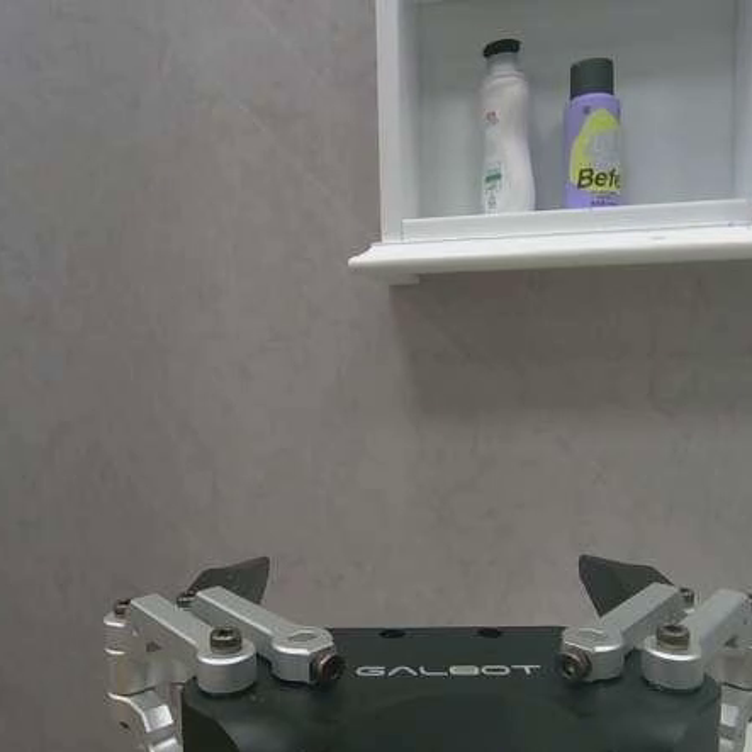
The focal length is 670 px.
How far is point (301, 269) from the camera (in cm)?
64.7
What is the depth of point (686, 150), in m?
0.565
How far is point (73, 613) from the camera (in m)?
0.756
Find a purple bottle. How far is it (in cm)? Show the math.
Location: (594, 111)
Opposite edges: (566, 133), (618, 133)
Span in the image = 618 - 566 = 52 px
Actual span ≈ 4.0 cm
Depth = focal length * actual span / span in the image = 670 * 4.0 / 52 = 51.5 cm
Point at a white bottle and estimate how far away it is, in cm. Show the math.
Location: (508, 182)
Opposite edges: (482, 126), (527, 126)
Span in the image = 527 - 482 = 45 px
Actual span ≈ 3.6 cm
Depth = focal length * actual span / span in the image = 670 * 3.6 / 45 = 53.6 cm
